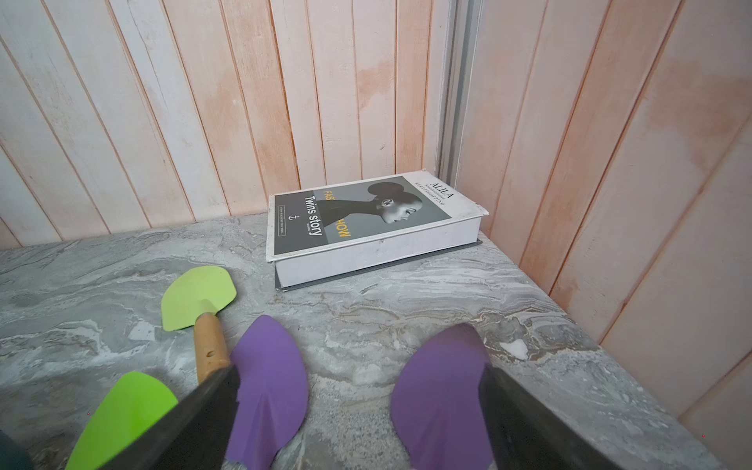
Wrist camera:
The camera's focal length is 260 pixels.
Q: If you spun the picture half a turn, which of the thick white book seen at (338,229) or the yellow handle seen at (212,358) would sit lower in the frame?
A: the thick white book
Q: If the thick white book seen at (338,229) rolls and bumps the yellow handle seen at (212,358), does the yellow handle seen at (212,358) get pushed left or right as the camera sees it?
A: left
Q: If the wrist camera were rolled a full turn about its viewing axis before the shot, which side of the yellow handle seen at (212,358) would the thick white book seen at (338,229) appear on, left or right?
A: right
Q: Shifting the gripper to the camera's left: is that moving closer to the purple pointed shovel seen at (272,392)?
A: yes
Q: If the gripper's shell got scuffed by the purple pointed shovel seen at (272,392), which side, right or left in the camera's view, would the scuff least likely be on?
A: right
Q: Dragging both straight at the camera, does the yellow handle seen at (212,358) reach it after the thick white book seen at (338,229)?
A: no
